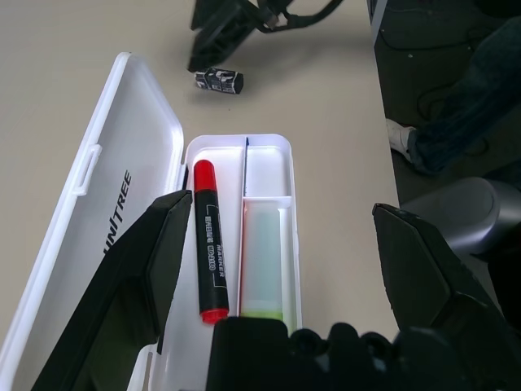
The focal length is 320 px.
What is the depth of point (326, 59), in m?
0.337
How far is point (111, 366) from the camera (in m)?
0.071
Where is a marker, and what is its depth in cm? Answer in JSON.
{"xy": [214, 309], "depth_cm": 19.5}
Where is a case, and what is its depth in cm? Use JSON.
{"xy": [133, 138], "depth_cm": 20.3}
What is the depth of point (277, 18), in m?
0.276
